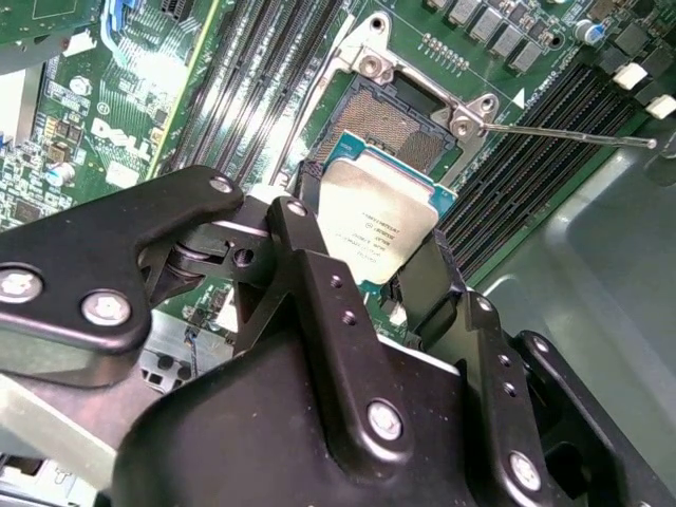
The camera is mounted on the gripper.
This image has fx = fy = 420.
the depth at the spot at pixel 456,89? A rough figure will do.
About 17 centimetres.
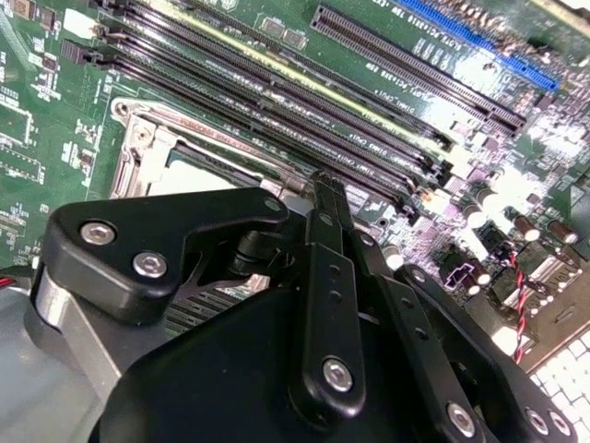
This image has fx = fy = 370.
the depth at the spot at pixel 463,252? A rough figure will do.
About 17 centimetres.
